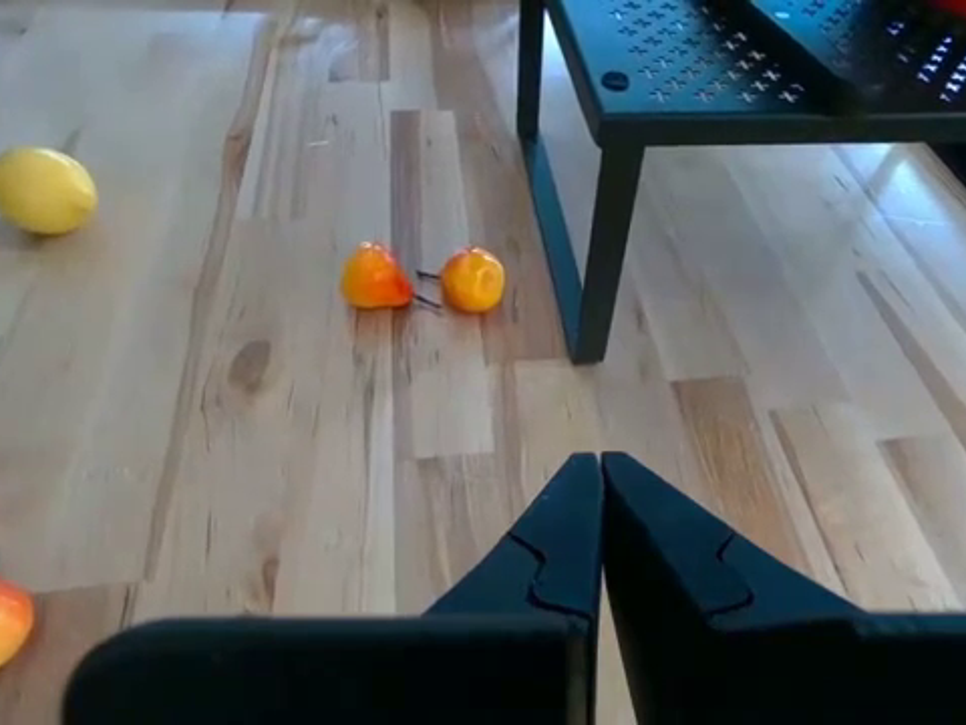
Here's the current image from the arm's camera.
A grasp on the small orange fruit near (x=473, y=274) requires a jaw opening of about 3.1 centimetres.
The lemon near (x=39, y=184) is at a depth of 32.2 centimetres.
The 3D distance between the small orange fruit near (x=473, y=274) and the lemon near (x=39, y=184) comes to 22.2 centimetres.
